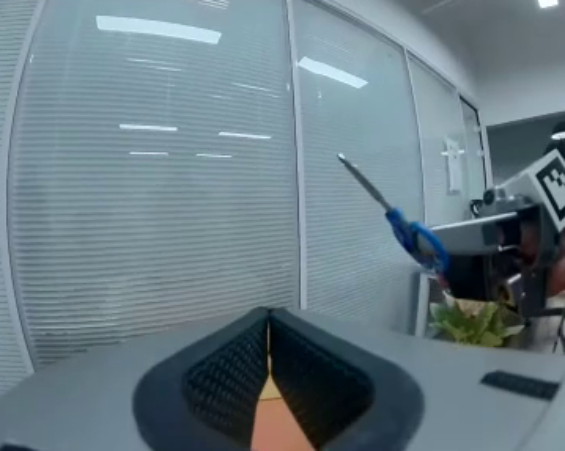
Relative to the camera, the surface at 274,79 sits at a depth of 90.4 centimeters.
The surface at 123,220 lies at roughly 67.3 centimeters from the camera.
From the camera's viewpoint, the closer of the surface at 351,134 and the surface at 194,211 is the surface at 194,211.
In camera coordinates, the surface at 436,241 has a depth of 20.3 centimeters.
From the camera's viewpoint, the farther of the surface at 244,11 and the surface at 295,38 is the surface at 295,38.
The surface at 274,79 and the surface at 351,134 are 48.7 centimeters apart.
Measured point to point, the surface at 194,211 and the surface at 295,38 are 93.8 centimeters apart.
